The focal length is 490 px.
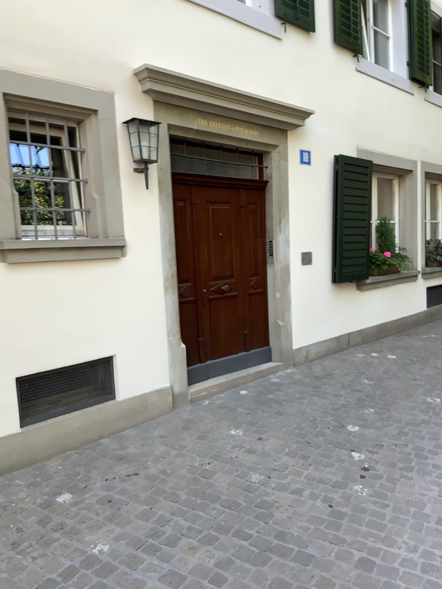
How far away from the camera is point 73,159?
3.78 meters

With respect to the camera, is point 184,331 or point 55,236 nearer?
point 55,236

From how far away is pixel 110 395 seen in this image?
3920 mm

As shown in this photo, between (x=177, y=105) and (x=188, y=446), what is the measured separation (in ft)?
9.20

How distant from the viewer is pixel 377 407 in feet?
13.7

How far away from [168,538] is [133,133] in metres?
2.94

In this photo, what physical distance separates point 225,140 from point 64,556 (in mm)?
3676

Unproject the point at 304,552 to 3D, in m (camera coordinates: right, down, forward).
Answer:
(0.39, 1.24, 2.36)

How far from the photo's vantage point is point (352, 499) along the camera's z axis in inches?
110

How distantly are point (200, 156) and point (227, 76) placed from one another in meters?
0.78

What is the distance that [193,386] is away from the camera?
15.2 feet

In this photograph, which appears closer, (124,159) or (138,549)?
(138,549)

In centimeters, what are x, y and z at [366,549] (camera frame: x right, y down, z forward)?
(69, 123, 236)

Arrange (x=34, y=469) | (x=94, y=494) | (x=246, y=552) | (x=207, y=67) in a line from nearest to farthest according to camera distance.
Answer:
(x=246, y=552)
(x=94, y=494)
(x=34, y=469)
(x=207, y=67)

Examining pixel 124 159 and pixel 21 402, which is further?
pixel 124 159

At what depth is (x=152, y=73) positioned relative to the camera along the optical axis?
3.89 metres

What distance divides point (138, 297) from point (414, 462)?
2359 millimetres

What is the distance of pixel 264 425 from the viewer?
3.86 metres

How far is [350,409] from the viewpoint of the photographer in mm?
4148

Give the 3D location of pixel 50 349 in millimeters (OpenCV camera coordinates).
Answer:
(-1201, 400, 3455)

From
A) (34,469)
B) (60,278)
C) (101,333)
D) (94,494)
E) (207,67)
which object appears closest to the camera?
(94,494)

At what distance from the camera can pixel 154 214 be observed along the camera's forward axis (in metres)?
4.11

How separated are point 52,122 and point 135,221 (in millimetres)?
940
